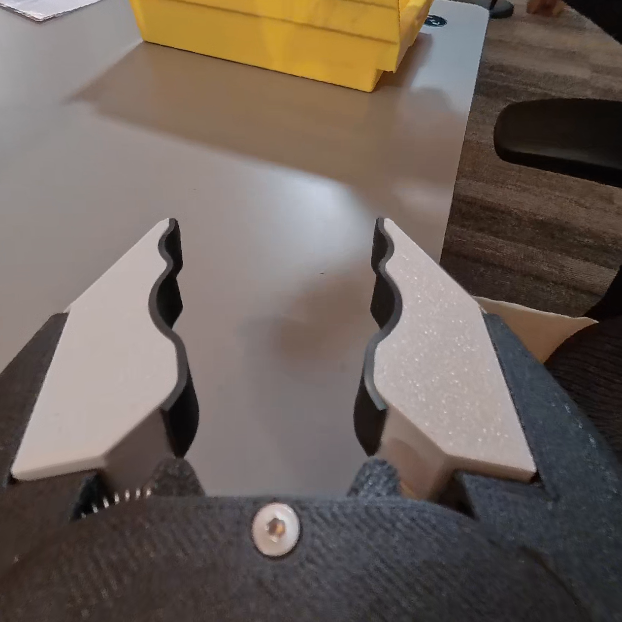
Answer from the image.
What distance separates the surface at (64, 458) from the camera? 63 mm
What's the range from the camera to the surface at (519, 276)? 1190 mm
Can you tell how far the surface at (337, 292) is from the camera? 242 mm
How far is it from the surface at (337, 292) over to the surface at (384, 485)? 183 mm
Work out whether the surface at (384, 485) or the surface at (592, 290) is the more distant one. The surface at (592, 290)
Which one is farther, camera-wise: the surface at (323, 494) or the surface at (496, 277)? The surface at (496, 277)
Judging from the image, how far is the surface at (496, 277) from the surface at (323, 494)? 1143 mm
